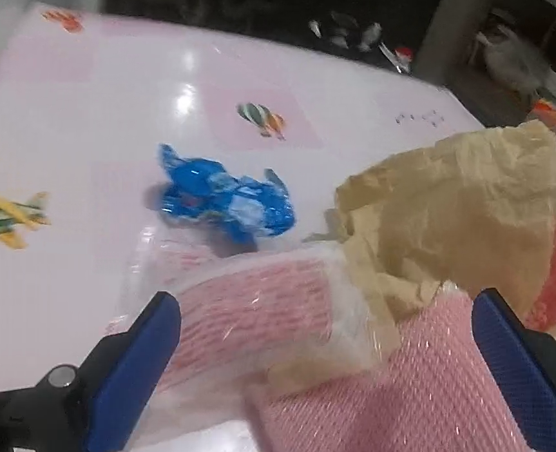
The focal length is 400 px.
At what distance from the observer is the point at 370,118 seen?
36.9cm

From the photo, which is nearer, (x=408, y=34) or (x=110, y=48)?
(x=110, y=48)

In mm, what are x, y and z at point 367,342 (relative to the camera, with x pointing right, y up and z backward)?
(30, -41, -132)

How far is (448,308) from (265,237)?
119 millimetres

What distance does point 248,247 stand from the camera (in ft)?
0.75

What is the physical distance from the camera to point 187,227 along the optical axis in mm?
226

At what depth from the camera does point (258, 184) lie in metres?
0.23

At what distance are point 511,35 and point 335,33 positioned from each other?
0.54 metres

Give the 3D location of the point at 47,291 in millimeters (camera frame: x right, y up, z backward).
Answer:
(-118, -35, -175)

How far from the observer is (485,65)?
37.47 inches

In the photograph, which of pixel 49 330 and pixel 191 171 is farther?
pixel 191 171

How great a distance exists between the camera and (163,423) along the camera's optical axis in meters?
0.15

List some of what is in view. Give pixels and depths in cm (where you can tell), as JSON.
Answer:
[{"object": "blue wrapper", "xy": [222, 198], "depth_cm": 22.4}, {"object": "pink table", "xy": [79, 140], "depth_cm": 25.2}, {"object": "crumpled brown paper bag", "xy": [462, 218]}]

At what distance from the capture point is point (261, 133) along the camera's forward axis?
307mm

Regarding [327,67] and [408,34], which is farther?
[408,34]

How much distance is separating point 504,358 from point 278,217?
157 millimetres

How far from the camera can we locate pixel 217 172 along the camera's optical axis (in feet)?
0.77

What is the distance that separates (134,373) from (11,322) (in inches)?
4.87
